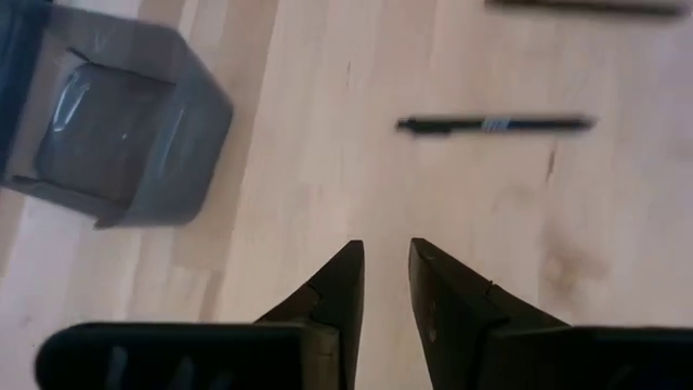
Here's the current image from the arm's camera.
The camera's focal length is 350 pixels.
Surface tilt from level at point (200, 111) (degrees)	84
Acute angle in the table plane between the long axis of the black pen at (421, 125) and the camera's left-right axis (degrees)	2
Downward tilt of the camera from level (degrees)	77
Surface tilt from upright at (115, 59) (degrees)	14
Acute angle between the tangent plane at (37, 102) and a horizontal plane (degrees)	8
